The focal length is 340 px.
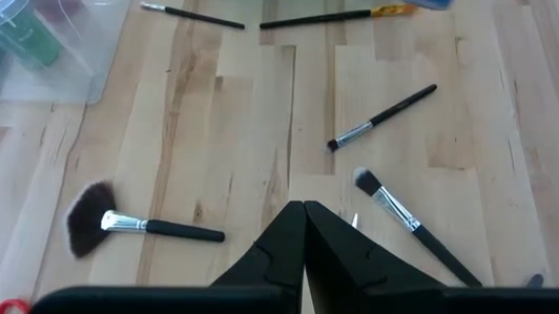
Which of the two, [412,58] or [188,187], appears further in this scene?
[412,58]

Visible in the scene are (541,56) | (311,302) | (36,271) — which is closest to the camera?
(311,302)

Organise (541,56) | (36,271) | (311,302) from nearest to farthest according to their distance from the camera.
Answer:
(311,302), (36,271), (541,56)

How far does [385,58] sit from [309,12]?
0.11 metres

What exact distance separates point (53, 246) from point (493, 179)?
1.365 feet

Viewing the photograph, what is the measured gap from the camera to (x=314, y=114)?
13.85 inches

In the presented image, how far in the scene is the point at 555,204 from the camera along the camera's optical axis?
305mm

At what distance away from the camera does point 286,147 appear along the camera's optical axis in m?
0.34

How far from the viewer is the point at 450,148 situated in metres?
0.33

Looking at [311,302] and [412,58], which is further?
[412,58]

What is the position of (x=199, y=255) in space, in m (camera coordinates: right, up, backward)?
(-0.072, -0.089, -0.304)

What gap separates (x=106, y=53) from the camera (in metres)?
0.38

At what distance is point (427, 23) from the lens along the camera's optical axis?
0.39 m

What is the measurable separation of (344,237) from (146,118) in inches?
12.97

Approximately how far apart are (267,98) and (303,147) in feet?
0.23

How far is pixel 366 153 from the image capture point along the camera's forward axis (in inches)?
13.09

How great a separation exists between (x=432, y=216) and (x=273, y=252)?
0.904ft

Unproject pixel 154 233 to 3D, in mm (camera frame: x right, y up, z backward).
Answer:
(-114, -70, -310)

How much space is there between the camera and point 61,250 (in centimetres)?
31.2

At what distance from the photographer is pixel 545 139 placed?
32.8 cm

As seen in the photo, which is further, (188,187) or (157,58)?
(157,58)

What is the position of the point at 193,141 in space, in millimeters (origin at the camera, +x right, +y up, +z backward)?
(-88, 16, -348)

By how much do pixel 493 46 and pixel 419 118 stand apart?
126 millimetres
